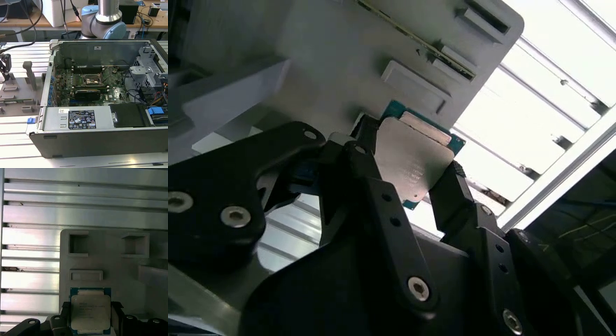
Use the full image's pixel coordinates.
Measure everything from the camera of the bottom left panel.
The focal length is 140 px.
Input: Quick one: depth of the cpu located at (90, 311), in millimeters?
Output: 147 mm
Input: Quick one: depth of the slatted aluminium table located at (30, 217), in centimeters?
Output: 24.9 cm
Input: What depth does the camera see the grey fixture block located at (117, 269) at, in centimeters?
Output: 24.8 cm
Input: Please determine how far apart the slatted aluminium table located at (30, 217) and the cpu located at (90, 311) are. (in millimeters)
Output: 192 mm
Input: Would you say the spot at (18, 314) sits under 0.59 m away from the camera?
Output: yes
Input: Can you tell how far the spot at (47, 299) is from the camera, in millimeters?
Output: 249 mm
